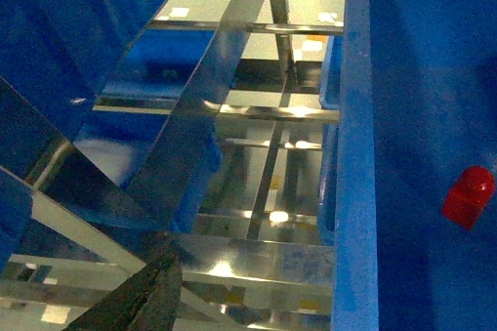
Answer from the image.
Query: The small red block is on the left or the right of the end effector?
Result: right
Query: How far should the end effector advance along its axis to be level with the small red block? A rough figure will do. Say it as you would aloud.
Result: twenty centimetres
